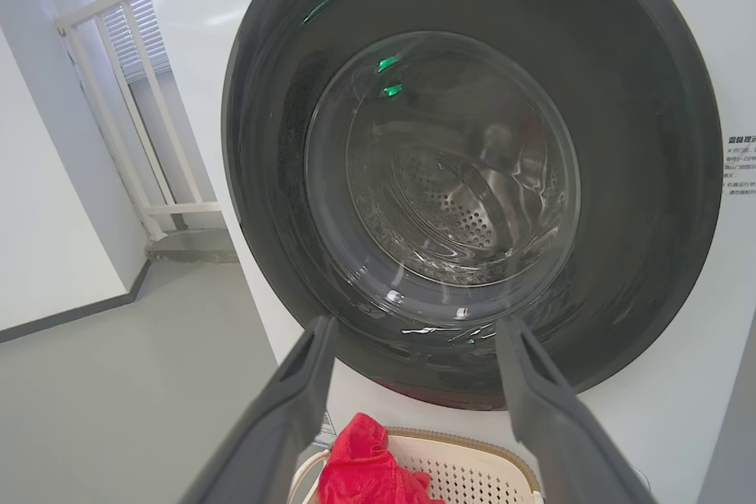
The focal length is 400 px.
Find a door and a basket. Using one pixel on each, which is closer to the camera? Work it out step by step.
Door: pixel (665, 213), depth ≈ 28.8 cm
Basket: pixel (486, 475), depth ≈ 50.5 cm
Comparison: 28.8 < 50.5
Answer: door
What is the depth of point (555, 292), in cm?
37.6
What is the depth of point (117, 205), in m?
1.581
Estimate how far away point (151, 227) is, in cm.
177.4
